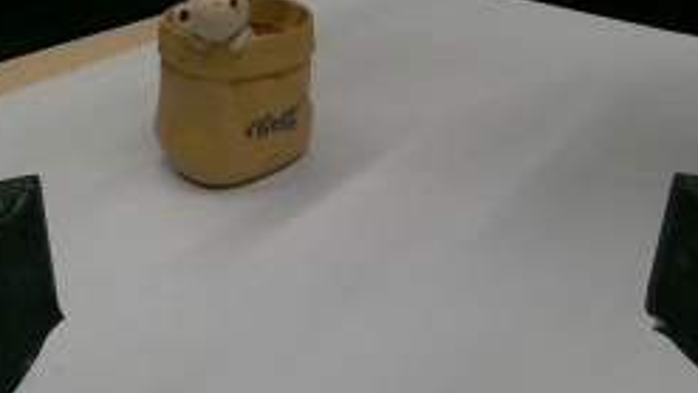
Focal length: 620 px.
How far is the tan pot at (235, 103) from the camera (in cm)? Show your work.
Real span ≈ 7.2 cm
Opposite edges: (162, 90), (306, 90)
Span in pixels = 306 - 162 = 144 px
Distance = focal length · real span / span in pixels = 620 · 7.2 / 144 = 31.0 cm
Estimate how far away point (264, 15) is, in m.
0.339
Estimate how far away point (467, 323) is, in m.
0.245
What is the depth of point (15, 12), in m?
1.274
